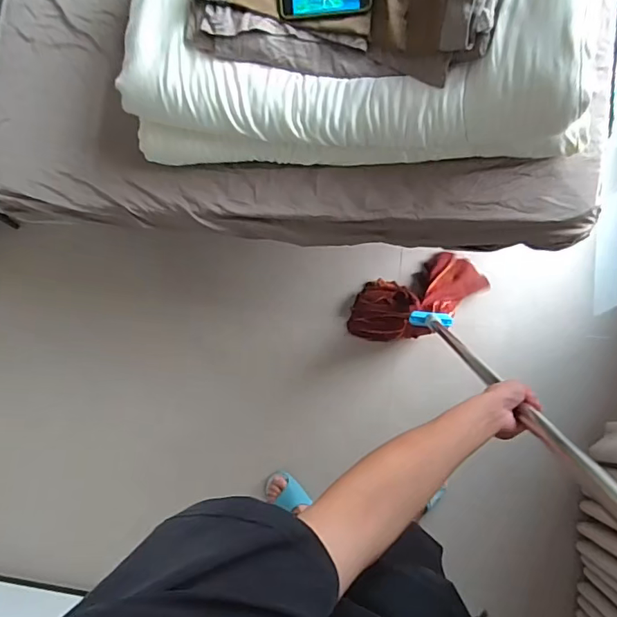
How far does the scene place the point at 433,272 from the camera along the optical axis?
1471 millimetres

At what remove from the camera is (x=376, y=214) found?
104.6cm

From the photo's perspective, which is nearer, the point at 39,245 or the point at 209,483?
the point at 209,483

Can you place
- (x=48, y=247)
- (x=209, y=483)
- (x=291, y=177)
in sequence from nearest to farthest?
1. (x=291, y=177)
2. (x=209, y=483)
3. (x=48, y=247)

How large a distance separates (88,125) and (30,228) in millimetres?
856

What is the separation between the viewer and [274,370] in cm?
170.2

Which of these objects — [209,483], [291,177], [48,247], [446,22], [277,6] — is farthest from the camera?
[48,247]

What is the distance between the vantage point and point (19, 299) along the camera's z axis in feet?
6.346

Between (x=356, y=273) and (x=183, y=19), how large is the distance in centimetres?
84.0

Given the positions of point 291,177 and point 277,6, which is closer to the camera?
point 277,6

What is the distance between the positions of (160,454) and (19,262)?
93.0 centimetres

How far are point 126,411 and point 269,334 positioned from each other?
0.522 meters

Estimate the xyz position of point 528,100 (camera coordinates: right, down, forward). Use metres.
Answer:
(0.355, -0.331, 0.798)

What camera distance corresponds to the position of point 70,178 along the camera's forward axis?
118.4 centimetres

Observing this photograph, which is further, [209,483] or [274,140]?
[209,483]

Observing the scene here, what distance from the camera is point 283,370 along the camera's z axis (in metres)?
1.690

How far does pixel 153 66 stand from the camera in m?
0.968

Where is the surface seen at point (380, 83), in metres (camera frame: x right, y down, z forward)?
(0.132, -0.405, 0.918)

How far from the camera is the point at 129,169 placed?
1.144m

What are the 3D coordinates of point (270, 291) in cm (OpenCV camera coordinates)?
(-12.8, -5.2, 169.8)

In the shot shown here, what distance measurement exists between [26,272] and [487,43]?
5.754 feet

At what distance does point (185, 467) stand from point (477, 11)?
144.7 centimetres

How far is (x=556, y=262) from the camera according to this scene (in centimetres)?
160.0
